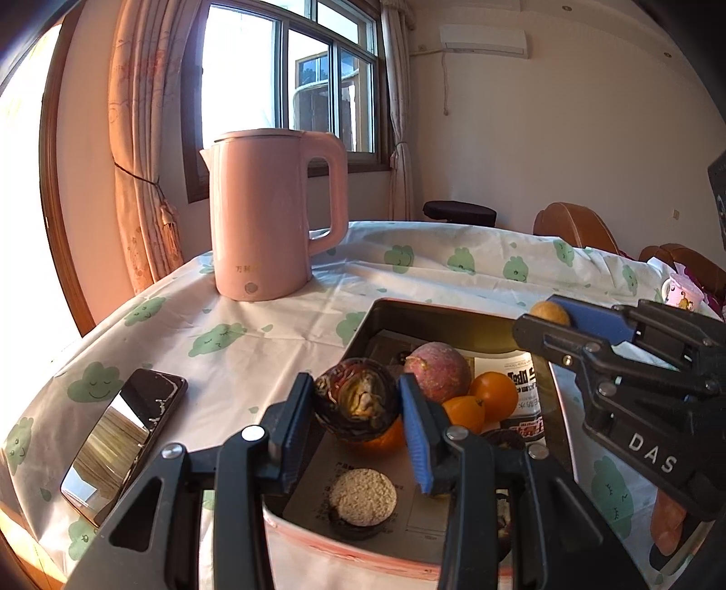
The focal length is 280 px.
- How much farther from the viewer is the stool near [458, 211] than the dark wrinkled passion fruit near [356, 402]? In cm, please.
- My estimate is 175.9 centimetres.
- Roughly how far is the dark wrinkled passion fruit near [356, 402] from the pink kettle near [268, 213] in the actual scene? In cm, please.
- Estimated: 27.1 centimetres.
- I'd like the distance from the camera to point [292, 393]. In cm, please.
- Estimated at 10.0 centimetres.
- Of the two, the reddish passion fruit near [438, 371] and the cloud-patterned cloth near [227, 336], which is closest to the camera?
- The reddish passion fruit.
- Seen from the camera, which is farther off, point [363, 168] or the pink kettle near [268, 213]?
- Point [363, 168] is further.
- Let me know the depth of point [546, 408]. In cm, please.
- It's 15.2 centimetres away.
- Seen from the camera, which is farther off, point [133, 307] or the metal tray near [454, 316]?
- Point [133, 307], by depth.
